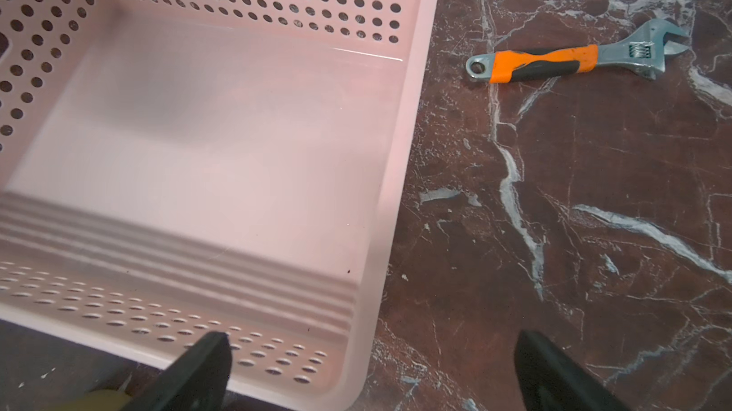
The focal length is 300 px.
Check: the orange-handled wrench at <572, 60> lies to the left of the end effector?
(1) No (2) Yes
(1)
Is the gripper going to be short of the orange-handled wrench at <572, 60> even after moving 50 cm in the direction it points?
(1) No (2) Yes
(1)
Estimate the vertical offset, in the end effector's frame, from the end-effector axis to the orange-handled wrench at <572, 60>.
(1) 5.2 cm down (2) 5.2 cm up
(2)
